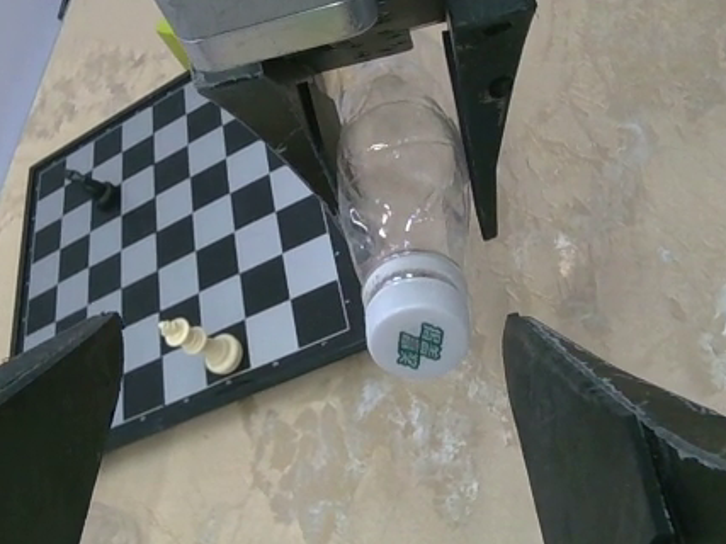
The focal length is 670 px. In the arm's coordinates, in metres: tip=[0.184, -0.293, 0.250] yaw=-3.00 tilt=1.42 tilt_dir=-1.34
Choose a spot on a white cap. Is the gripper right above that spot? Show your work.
White cap: pixel (417, 313)
Spot straight below the gripper: (566, 496)
Error right in the image ≈ 0.011 m (measured parallel to the ground, though from here the point appears left of the landing spot)
Error up in the image ≈ 0.018 m
Image right, in the arm's axes = (cos(yaw), sin(yaw)) = (cos(-3.00), sin(-3.00)) = (-0.990, -0.141)
Image up, in the arm's axes = (-sin(yaw), cos(yaw)) = (0.141, -0.990)
Move = error right * image right + error up * image up = 0.011 * (-0.990, -0.141) + 0.018 * (0.141, -0.990) = (-0.008, -0.019) m
New position = tip + move = (0.184, -0.293) + (-0.008, -0.019) = (0.176, -0.312) m
Distance to move = sqrt((-0.008)^2 + (-0.019)^2) = 0.021 m
Lined up (within 0.02 m)? 0.021 >= 0.02, so no
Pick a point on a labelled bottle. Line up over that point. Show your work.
Labelled bottle: pixel (402, 179)
Spot straight below the gripper: (566, 496)
Error right in the image ≈ 0.005 m (measured parallel to the ground, though from here the point appears left of the landing spot)
Error up in the image ≈ 0.069 m
Image right, in the arm's axes = (cos(yaw), sin(yaw)) = (cos(-3.00), sin(-3.00)) = (-0.990, -0.141)
Image up, in the arm's axes = (-sin(yaw), cos(yaw)) = (0.141, -0.990)
Move = error right * image right + error up * image up = 0.005 * (-0.990, -0.141) + 0.069 * (0.141, -0.990) = (0.005, -0.069) m
New position = tip + move = (0.184, -0.293) + (0.005, -0.069) = (0.189, -0.362) m
Distance to move = sqrt(0.005^2 + (-0.069)^2) = 0.069 m
Lined up before the move (within 0.02 m)? 0.069 >= 0.02, so no
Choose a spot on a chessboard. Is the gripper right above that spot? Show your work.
Chessboard: pixel (213, 237)
Spot straight below the gripper: (566, 496)
Error right in the image ≈ -0.215 m
Error up in the image ≈ 0.193 m
Image right, in the arm's axes = (cos(yaw), sin(yaw)) = (cos(-3.00), sin(-3.00)) = (-0.990, -0.141)
Image up, in the arm's axes = (-sin(yaw), cos(yaw)) = (0.141, -0.990)
Move = error right * image right + error up * image up = -0.215 * (-0.990, -0.141) + 0.193 * (0.141, -0.990) = (0.240, -0.161) m
New position = tip + move = (0.184, -0.293) + (0.240, -0.161) = (0.424, -0.454) m
Distance to move = sqrt(0.240^2 + (-0.161)^2) = 0.289 m
Lined up (within 0.02 m)? 0.289 >= 0.02, so no
